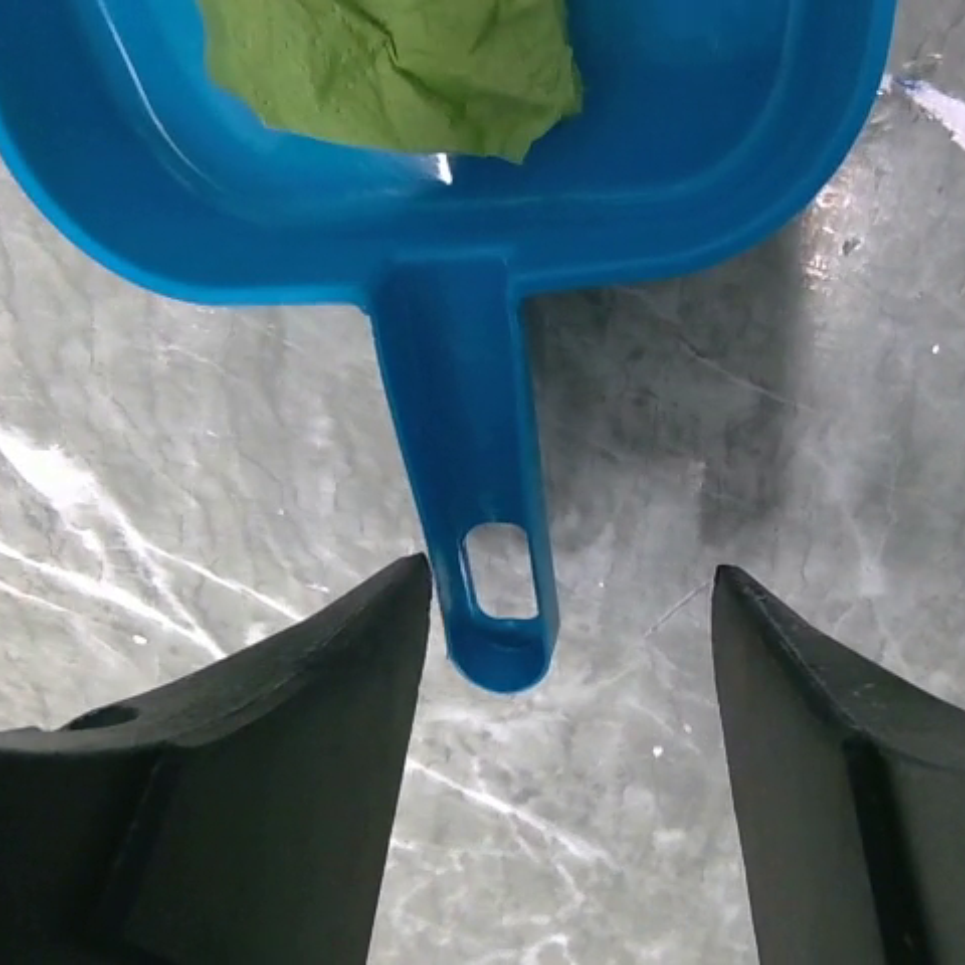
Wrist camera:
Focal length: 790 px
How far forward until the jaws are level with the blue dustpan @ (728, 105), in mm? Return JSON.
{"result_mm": 36}

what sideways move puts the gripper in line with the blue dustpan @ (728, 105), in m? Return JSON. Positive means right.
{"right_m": 0.024}

